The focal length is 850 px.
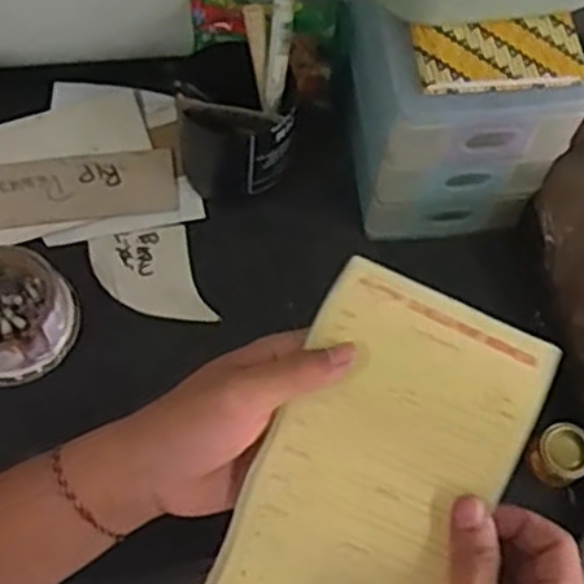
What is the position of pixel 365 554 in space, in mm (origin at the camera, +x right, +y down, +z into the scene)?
(35, 125, 406)

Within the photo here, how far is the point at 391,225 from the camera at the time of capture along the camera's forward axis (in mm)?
697

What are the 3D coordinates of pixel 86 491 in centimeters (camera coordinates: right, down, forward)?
(-9.9, 9.6, 41.3)

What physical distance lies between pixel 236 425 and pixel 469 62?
304 millimetres

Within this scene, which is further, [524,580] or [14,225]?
[14,225]

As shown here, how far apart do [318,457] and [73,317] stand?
32.3cm

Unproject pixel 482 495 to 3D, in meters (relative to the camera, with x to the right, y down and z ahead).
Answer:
(0.087, 0.093, 0.391)

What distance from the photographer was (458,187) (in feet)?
2.122

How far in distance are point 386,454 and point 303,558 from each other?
0.066 metres

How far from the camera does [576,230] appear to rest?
0.637 meters

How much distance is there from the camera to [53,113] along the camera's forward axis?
75.3cm

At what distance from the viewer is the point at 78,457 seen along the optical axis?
0.416 meters

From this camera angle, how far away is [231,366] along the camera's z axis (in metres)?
0.408

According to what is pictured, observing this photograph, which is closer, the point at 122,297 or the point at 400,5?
the point at 400,5

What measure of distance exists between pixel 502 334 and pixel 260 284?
0.339m

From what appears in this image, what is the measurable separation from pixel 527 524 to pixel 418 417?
2.74 inches

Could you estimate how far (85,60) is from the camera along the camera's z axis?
0.775 meters

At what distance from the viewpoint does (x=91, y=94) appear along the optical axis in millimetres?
760

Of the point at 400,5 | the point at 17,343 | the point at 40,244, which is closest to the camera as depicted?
the point at 400,5

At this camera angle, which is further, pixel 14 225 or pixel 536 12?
pixel 14 225

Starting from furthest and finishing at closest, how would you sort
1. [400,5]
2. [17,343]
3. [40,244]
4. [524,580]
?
[40,244] → [17,343] → [400,5] → [524,580]

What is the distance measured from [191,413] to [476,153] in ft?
1.041

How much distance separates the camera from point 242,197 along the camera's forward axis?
0.725m
